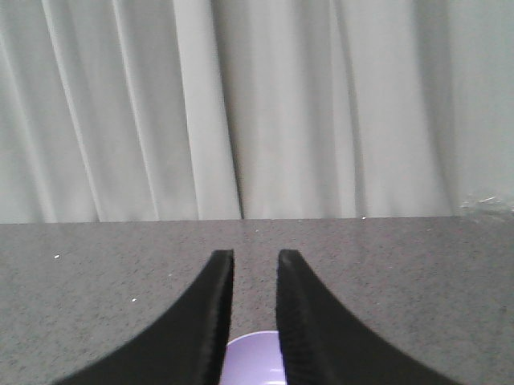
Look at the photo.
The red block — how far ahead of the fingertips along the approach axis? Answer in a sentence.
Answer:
This image doesn't seem to have a red block in it.
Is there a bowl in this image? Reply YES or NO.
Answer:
YES
